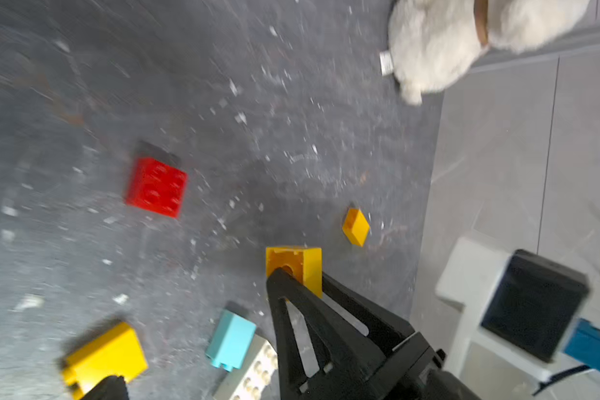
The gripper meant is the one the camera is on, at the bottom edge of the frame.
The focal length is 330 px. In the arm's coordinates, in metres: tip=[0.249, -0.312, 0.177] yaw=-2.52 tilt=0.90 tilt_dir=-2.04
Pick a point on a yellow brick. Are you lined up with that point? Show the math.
Yellow brick: pixel (111, 355)
Spot straight below the gripper: (80, 280)
Error right in the image ~ 0.010 m
Error up in the image ~ -0.046 m
Image right, in the arm's axes = (cos(yaw), sin(yaw)) = (cos(-2.52), sin(-2.52)) = (-0.813, -0.582)
Image up, in the arm's axes = (-sin(yaw), cos(yaw)) = (0.582, -0.813)
Move = error right * image right + error up * image up = 0.010 * (-0.813, -0.582) + (-0.046) * (0.582, -0.813) = (-0.035, 0.032) m
Goal = tip + move = (0.249, -0.312) + (-0.035, 0.032) = (0.214, -0.280) m
Distance to move = sqrt((-0.035)**2 + 0.032**2) = 0.047 m
Lined up (within 0.02 m)? 0.047 >= 0.02, so no
